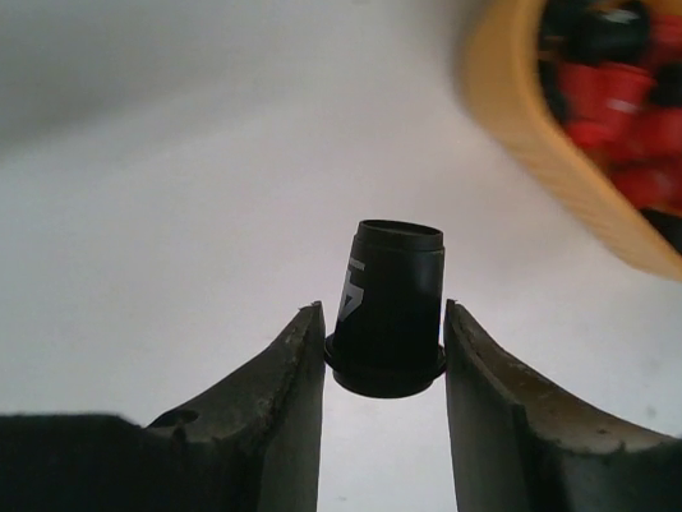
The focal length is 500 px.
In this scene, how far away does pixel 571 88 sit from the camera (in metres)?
0.272

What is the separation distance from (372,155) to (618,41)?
15.7 cm

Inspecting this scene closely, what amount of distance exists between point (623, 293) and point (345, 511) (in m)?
0.240

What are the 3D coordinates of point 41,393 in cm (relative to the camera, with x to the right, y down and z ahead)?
(-13.1, 6.0, 22.2)

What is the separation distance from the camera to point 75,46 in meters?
0.206

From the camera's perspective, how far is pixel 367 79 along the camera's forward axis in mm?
255

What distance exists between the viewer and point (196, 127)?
0.228m

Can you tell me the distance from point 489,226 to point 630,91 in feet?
0.363

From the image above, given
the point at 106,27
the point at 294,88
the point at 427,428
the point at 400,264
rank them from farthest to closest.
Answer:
1. the point at 427,428
2. the point at 294,88
3. the point at 106,27
4. the point at 400,264

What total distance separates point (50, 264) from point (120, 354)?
50 millimetres

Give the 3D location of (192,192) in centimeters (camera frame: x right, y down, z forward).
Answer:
(-6.9, -3.0, 23.2)

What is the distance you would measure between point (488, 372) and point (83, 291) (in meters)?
0.189

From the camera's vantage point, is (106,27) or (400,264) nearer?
(400,264)

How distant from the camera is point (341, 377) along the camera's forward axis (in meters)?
0.133

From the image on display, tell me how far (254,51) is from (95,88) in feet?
0.235

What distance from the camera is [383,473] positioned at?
0.970ft

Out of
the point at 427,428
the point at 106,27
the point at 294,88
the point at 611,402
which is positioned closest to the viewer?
the point at 106,27

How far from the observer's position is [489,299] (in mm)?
305

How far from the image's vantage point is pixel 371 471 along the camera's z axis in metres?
0.292

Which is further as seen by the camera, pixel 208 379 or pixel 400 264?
pixel 208 379

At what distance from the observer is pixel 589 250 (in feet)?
1.084

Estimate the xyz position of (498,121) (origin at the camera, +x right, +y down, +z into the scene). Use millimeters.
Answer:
(83, -71, 258)

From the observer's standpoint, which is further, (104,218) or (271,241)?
(271,241)
